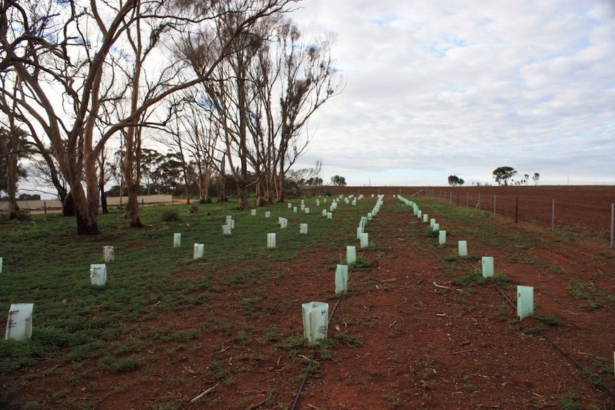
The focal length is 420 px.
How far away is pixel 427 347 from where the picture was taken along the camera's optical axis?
4414mm

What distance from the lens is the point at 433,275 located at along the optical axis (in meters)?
7.56

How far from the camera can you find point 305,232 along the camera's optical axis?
1347 centimetres

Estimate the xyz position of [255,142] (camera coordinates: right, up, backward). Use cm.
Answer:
(-375, 449, -3000)

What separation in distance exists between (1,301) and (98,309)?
173 centimetres

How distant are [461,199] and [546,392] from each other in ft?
123

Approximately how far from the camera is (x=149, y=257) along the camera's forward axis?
995cm

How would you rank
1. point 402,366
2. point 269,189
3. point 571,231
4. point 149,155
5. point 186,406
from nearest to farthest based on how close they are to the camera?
point 186,406
point 402,366
point 571,231
point 269,189
point 149,155

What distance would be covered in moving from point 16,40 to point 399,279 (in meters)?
8.85

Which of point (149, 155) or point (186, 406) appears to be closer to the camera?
point (186, 406)

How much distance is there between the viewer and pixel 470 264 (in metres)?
8.24

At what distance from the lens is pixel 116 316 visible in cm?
548

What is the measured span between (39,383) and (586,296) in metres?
6.75

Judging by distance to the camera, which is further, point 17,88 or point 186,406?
point 17,88

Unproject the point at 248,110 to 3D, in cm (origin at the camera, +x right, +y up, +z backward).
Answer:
(-407, 656, -2900)

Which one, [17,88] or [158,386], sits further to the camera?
[17,88]

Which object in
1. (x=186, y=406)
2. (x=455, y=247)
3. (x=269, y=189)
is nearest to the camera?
(x=186, y=406)

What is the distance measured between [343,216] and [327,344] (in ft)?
52.1

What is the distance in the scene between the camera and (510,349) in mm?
4273

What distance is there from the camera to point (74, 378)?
3.79 metres

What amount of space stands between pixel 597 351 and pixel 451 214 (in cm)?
1580

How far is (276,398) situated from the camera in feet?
11.3

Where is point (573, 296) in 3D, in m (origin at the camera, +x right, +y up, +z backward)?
(3.83, -1.32, -6.03)
